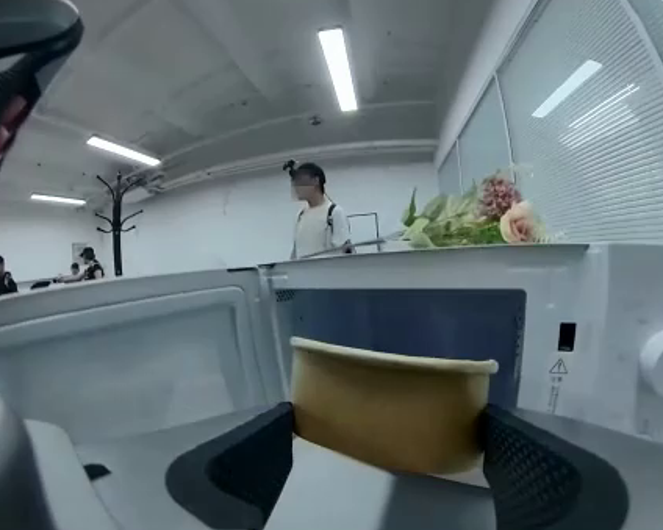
pixel [387, 149] depth (from camera) = 3.63 m
pixel [422, 157] depth (from camera) = 3.89 m
pixel [554, 286] depth (from camera) = 0.12 m
pixel [440, 124] depth (from camera) = 3.09 m
pixel [241, 177] depth (from camera) = 4.79 m
